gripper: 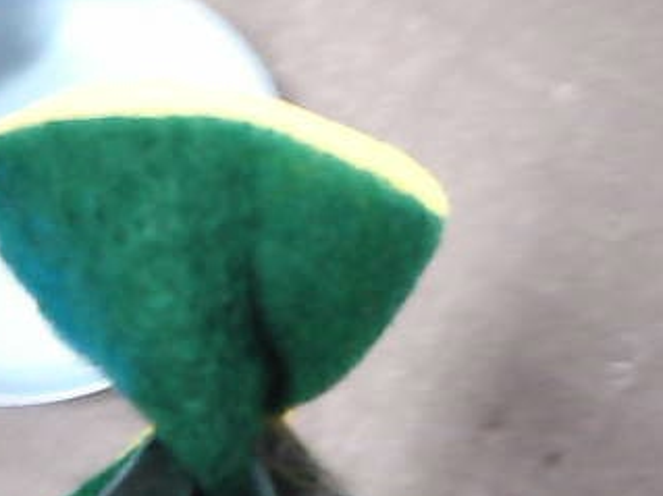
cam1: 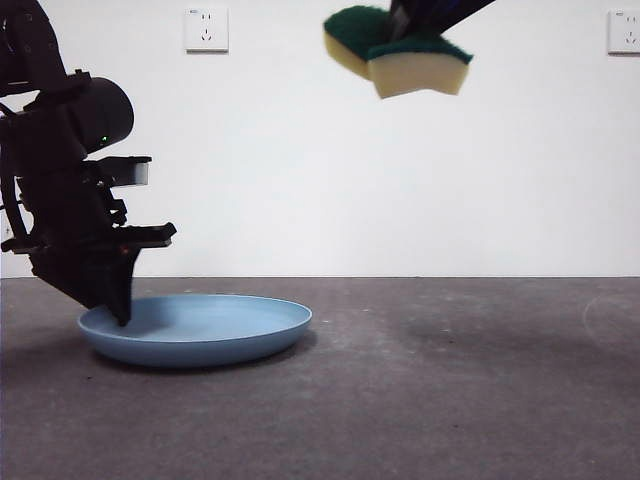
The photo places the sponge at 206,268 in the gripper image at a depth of 103 mm.
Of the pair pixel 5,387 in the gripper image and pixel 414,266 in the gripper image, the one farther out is pixel 5,387 in the gripper image.
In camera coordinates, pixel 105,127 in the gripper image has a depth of 102 mm.
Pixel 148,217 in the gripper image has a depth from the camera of 101 mm.
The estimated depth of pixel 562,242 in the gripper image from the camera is 399 mm.
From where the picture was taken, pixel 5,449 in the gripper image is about 342 mm away.
